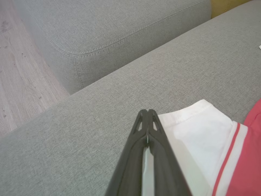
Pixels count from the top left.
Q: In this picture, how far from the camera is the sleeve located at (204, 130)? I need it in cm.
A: 14.3
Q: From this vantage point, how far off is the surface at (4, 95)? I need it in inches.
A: 26.7
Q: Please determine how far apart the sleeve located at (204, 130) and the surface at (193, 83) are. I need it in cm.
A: 7.7
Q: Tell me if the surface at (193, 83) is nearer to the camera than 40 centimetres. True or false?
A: true
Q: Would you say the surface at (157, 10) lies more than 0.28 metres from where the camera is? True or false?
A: true
